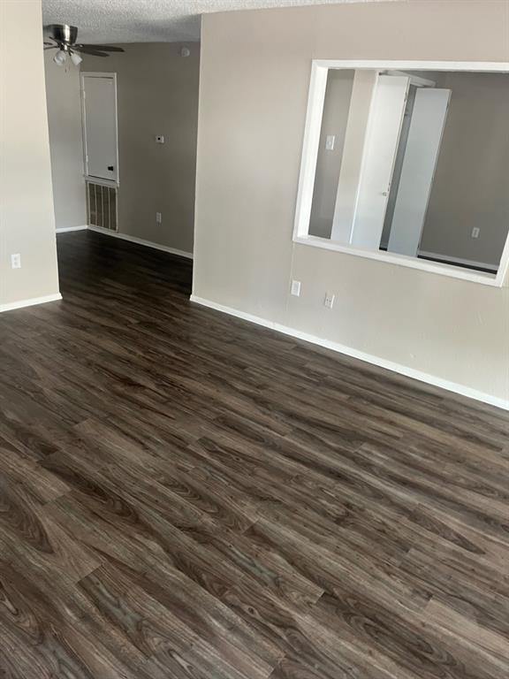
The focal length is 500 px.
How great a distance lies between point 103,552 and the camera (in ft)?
6.39

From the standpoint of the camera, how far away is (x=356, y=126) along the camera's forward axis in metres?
4.77

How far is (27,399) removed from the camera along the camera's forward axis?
2.93m

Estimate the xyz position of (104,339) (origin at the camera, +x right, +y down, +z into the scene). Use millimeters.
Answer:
(-1152, 3, 3814)

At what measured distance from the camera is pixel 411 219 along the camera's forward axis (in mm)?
6316

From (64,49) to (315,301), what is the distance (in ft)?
11.2

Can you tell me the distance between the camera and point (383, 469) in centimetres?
262

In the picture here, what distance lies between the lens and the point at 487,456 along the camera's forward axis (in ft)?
9.29

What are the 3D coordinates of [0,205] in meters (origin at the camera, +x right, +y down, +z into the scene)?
(-1.99, -1.05, 3.89)

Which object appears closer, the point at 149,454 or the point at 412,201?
the point at 149,454

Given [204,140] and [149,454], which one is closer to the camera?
[149,454]

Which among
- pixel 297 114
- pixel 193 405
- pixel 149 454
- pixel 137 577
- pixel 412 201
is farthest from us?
pixel 412 201

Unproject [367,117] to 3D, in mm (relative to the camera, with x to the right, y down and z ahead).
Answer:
(1065, -2100, 4688)

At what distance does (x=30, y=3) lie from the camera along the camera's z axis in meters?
3.62

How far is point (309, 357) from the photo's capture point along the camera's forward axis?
12.6 ft

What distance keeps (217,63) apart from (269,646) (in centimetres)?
400

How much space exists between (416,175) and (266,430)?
462 cm

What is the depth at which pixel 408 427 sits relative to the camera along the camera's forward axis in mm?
3035

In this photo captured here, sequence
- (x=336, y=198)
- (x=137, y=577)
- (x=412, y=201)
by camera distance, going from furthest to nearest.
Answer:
(x=412, y=201) > (x=336, y=198) > (x=137, y=577)

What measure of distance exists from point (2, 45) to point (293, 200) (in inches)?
93.5

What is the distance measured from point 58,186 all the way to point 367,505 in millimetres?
6268

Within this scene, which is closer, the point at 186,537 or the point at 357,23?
the point at 186,537

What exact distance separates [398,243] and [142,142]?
354cm
